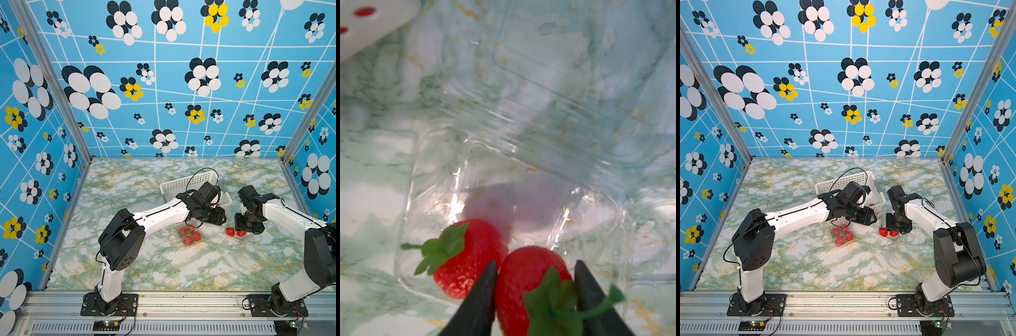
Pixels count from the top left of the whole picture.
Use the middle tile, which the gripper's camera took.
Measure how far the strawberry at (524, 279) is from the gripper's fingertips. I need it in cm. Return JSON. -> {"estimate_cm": 2.0}
